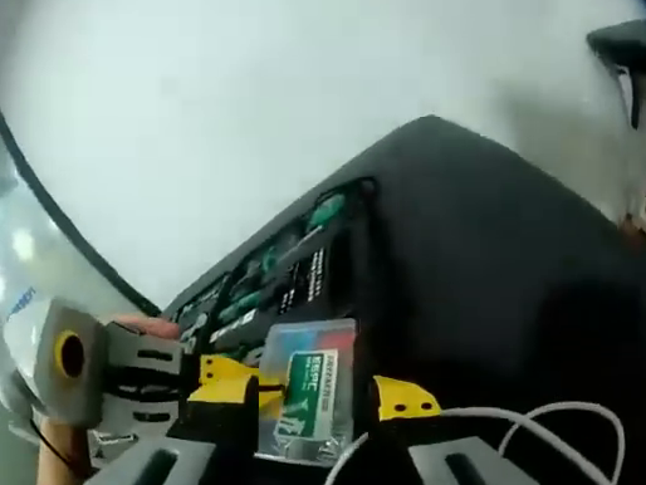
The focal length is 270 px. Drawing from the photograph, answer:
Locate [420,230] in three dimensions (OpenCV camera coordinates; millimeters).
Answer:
(87, -11, 228)

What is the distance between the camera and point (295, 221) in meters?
0.46

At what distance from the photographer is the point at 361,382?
0.15m

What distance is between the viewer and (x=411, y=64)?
0.48 meters

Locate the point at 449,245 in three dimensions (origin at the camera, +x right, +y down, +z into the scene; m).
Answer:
(0.100, 0.002, 0.194)

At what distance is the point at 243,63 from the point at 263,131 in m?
0.18

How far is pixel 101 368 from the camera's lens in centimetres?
11.2

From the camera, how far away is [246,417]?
0.07 m

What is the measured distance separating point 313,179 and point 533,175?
20.90 inches

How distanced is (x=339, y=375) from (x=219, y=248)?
0.73 meters

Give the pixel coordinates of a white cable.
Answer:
(508,439)

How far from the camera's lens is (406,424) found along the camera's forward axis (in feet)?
0.22

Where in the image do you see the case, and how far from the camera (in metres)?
(308, 406), 0.149 metres

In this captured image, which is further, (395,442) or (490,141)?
(490,141)

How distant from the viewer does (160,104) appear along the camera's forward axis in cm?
54.5

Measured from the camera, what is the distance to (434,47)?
443 mm

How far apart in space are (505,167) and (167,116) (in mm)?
741

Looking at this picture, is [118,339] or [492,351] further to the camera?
[118,339]

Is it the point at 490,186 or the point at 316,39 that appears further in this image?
the point at 316,39
